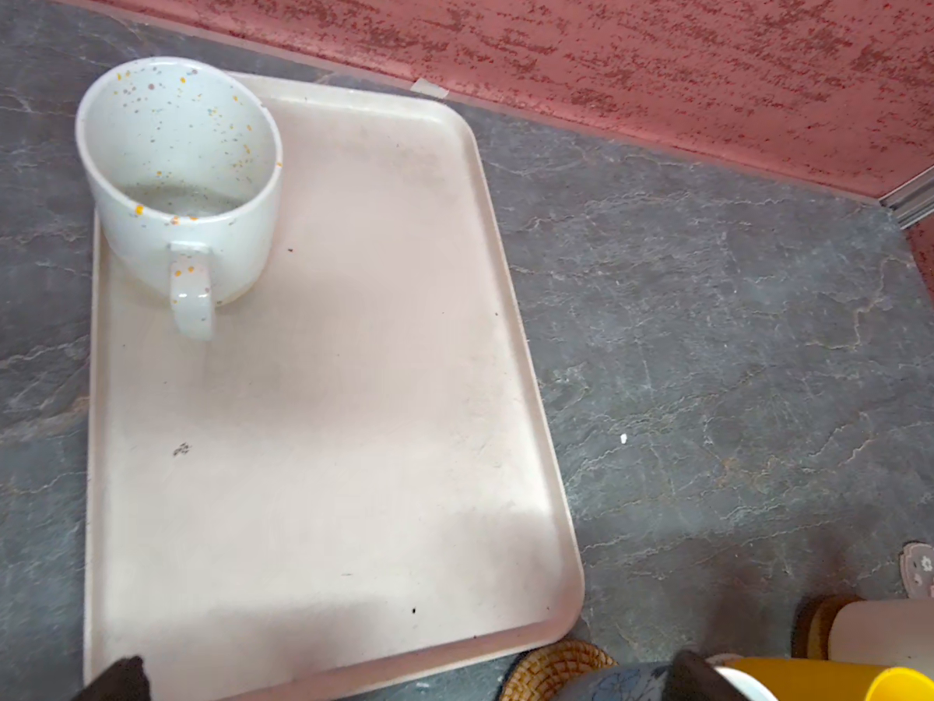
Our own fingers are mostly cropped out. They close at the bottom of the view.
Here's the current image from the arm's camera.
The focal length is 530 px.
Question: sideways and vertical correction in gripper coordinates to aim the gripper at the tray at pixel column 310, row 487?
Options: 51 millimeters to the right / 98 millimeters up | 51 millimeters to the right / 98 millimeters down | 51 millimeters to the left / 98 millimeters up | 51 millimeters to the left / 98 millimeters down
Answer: 51 millimeters to the left / 98 millimeters down

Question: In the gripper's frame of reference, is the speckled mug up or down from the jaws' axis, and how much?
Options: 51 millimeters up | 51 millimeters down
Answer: 51 millimeters up

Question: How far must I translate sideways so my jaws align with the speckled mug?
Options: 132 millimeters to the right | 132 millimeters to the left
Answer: 132 millimeters to the left

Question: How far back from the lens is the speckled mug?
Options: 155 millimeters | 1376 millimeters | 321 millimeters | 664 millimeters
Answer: 321 millimeters

